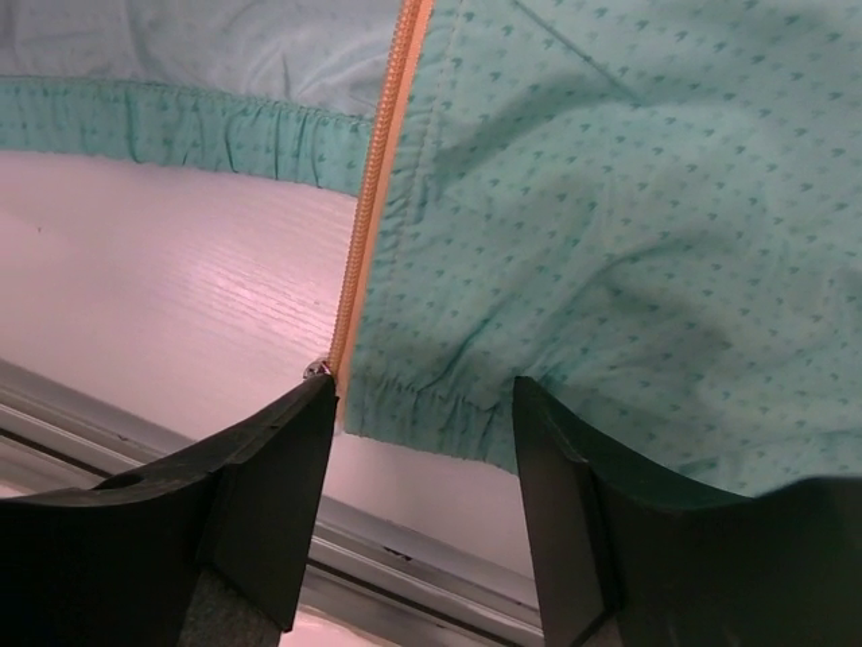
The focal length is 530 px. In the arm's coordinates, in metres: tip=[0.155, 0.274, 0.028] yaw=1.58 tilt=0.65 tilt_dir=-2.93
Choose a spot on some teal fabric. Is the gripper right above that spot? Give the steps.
Teal fabric: pixel (156, 124)
Where the gripper would land: (426, 380)
Offset right in the image ≈ -0.079 m
Offset up in the image ≈ 0.073 m
Image right, in the arm's axes = (cos(yaw), sin(yaw)) = (cos(1.58), sin(1.58)) = (-0.009, 1.000)
Image up, in the arm's axes = (-sin(yaw), cos(yaw)) = (-1.000, -0.009)
Move = offset right · image right + offset up · image up = -0.079 · (-0.009, 1.000) + 0.073 · (-1.000, -0.009) = (-0.072, -0.080) m
New position = tip + move = (0.155, 0.274) + (-0.072, -0.080) = (0.083, 0.194) m
Distance to move = √((-0.072)² + (-0.080)²) = 0.108 m
Lined up (within 0.02 m)? 0.108 ≥ 0.02, so no
